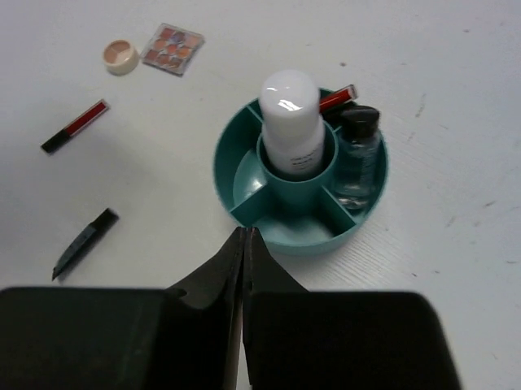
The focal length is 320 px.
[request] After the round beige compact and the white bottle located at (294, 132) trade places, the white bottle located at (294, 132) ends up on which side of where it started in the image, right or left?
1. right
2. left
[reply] 2
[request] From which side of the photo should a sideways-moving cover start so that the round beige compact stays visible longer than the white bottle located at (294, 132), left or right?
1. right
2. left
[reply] 1
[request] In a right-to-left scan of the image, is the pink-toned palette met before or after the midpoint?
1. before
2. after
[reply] 2
